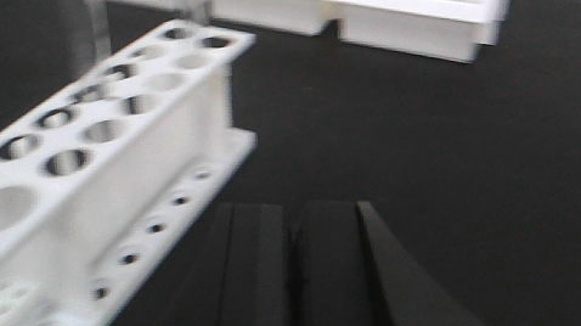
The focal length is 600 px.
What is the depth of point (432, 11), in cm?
54.6
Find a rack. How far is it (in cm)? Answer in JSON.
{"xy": [85, 178], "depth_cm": 30.0}
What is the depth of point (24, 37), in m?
0.70
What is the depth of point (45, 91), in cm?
58.1
